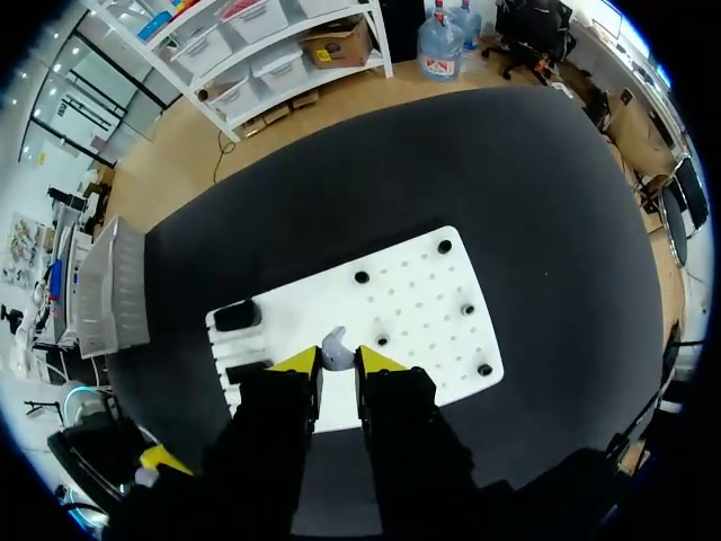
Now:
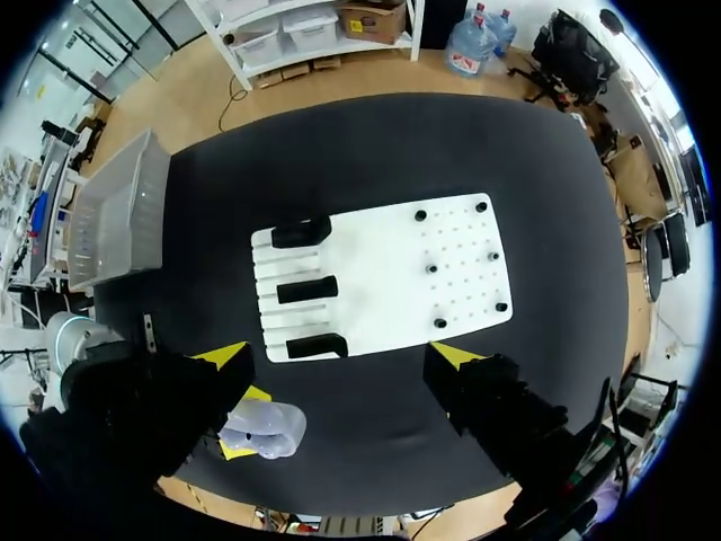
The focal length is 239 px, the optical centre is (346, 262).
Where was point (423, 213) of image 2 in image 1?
[363, 274]
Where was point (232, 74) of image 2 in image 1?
[218, 128]
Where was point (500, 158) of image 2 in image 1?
[468, 170]
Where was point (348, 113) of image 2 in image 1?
[282, 165]
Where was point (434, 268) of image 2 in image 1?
[385, 340]
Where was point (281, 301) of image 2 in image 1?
[231, 382]
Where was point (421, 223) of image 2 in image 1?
[366, 285]
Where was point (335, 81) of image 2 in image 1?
[316, 117]
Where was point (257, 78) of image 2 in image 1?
[241, 128]
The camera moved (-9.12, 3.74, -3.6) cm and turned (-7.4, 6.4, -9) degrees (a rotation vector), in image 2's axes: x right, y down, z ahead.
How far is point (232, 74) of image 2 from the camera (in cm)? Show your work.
In image 1: (218, 128)
Lens distortion: too large to triangulate
Depth ≈ 123.7 cm
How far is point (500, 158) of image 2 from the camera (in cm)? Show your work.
In image 1: (468, 170)
Lens distortion: too large to triangulate
Depth ≈ 25.9 cm
